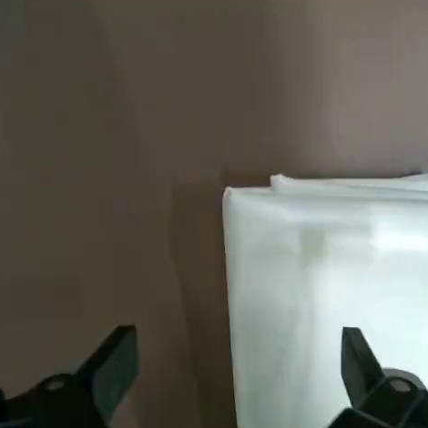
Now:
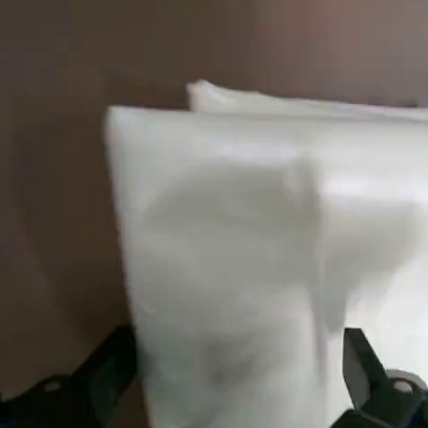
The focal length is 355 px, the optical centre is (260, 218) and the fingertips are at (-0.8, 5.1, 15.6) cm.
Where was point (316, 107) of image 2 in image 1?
[353, 187]
